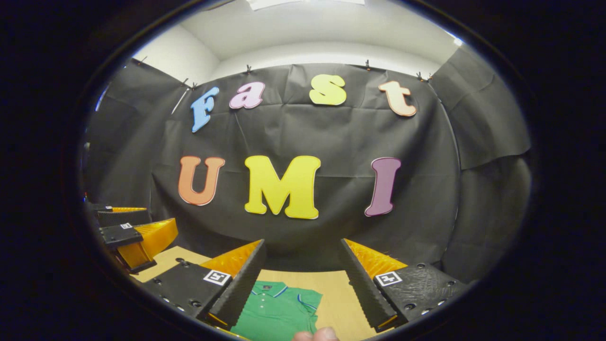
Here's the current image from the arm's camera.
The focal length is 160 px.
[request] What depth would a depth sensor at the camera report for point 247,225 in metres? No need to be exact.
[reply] 0.66
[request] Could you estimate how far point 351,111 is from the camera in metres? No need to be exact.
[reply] 0.62
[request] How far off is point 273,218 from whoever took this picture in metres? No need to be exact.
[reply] 0.65
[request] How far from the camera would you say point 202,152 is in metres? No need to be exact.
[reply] 0.69
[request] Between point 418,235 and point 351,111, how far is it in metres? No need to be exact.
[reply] 0.76
